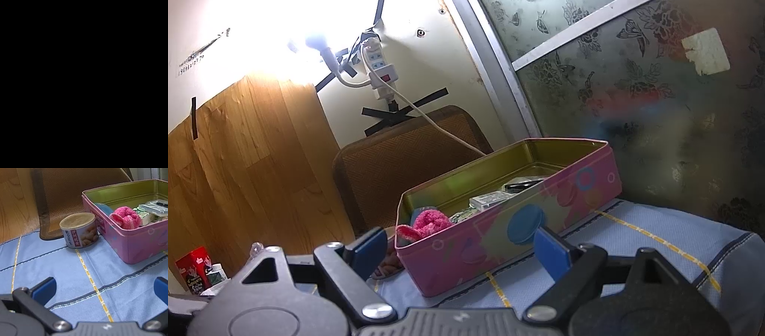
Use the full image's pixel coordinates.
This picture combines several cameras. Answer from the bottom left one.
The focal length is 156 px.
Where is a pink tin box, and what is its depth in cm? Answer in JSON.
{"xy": [162, 242], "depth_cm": 28.6}
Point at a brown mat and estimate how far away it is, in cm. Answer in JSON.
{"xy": [78, 186], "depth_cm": 53.1}
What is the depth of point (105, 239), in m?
0.364
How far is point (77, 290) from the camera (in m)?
0.251
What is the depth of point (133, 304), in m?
0.215
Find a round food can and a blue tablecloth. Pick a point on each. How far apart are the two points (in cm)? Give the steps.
Round food can: pixel (79, 230), depth ≈ 33.3 cm
Blue tablecloth: pixel (61, 266), depth ≈ 31.0 cm
Difference across the image ≈ 8.2 cm
Depth difference = 33.3 - 31.0 = 2.3 cm
Distance = √(difference across the image² + depth difference²) = √(8.2² + 2.3²) = 8.5 cm
